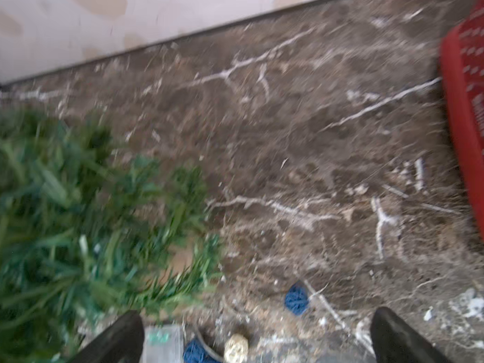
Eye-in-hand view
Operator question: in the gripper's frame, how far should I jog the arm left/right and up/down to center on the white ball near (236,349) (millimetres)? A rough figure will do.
26 mm left; 194 mm down.
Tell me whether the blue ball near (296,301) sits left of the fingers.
Nope.
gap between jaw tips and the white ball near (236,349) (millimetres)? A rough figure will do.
222 mm.
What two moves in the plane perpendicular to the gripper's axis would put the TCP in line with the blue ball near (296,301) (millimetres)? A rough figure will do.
44 mm right; 138 mm down.
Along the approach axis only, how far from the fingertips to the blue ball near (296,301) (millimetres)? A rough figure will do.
121 mm.
